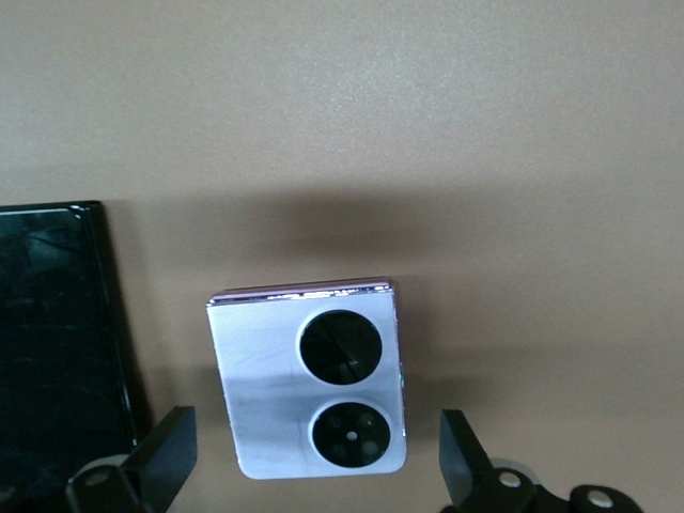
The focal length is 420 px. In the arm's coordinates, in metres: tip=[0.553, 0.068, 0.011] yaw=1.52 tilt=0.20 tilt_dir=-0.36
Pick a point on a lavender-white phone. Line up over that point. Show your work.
Lavender-white phone: pixel (309, 389)
Going straight down, the gripper lands at: (320, 411)
Error right in the image ≈ -0.004 m
Error up in the image ≈ 0.010 m
Image right, in the arm's axes = (cos(yaw), sin(yaw)) = (cos(1.52), sin(1.52)) = (0.051, 0.999)
Image up, in the arm's axes = (-sin(yaw), cos(yaw)) = (-0.999, 0.051)
Move = error right · image right + error up · image up = -0.004 · (0.051, 0.999) + 0.010 · (-0.999, 0.051) = (-0.010, -0.003) m
Target = tip + move = (0.553, 0.068) + (-0.010, -0.003) = (0.543, 0.065) m
Length of the move = √((-0.010)² + (-0.003)²) = 0.010 m
Lined up before moving (within 0.02 m)? 0.010 < 0.02, so yes
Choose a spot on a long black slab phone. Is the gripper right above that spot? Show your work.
Long black slab phone: pixel (60, 343)
Going straight down, the gripper lands at: (320, 411)
Error right in the image ≈ -0.109 m
Error up in the image ≈ 0.026 m
Image right, in the arm's axes = (cos(yaw), sin(yaw)) = (cos(1.52), sin(1.52)) = (0.051, 0.999)
Image up, in the arm's axes = (-sin(yaw), cos(yaw)) = (-0.999, 0.051)
Move = error right · image right + error up · image up = -0.109 · (0.051, 0.999) + 0.026 · (-0.999, 0.051) = (-0.032, -0.108) m
Target = tip + move = (0.553, 0.068) + (-0.032, -0.108) = (0.521, -0.040) m
Length of the move = √((-0.032)² + (-0.108)²) = 0.113 m
Lined up (within 0.02 m)? 0.113 ≥ 0.02, so no
